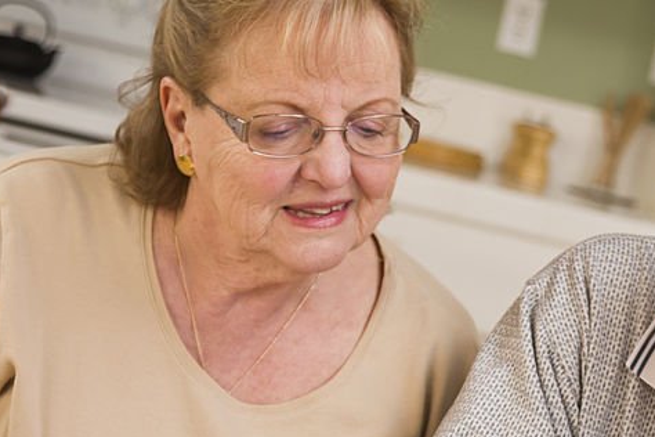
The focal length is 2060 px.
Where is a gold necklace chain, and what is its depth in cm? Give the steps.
Location: (199, 335)
Edges: (173, 249), (271, 349)
Apparent size = sqrt((271 - 173)^2 + (349 - 249)^2) = 140 px
Actual size: about 10.9 cm
Distance = focal length * actual size / apparent size = 2060 * 10.9 / 140 = 160.4 cm
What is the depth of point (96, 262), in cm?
158.6
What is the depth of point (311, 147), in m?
1.529
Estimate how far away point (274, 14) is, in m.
1.492
